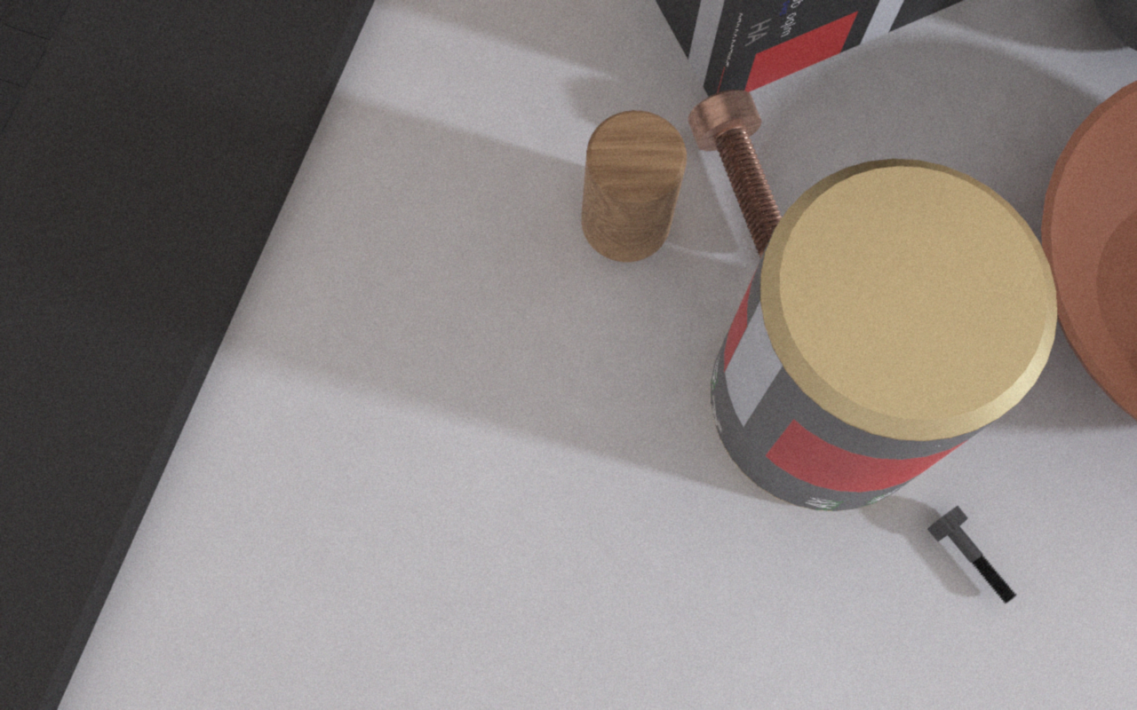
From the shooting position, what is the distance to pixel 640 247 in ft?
1.419

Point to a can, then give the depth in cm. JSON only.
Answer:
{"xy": [880, 333], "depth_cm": 32.5}

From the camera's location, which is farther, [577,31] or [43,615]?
[577,31]

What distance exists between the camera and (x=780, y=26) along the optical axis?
425mm

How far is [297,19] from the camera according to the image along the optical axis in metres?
0.455

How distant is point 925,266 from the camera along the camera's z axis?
0.330m

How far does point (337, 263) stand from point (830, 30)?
0.597 feet

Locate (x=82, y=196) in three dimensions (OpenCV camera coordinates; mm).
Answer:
(-159, -52, 436)

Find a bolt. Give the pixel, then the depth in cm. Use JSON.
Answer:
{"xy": [970, 550], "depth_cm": 41.3}

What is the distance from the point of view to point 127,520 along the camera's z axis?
16.03 inches

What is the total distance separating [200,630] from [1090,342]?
29.4cm

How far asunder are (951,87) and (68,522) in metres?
0.326

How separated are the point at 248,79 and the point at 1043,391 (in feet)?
0.929

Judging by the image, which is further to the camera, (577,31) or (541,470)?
(577,31)

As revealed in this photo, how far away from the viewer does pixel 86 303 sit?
1.396ft

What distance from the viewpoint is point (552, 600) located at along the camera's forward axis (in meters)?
0.414

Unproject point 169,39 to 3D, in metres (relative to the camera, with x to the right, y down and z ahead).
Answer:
(-0.135, -0.107, 0.452)

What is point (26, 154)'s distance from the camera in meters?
0.439
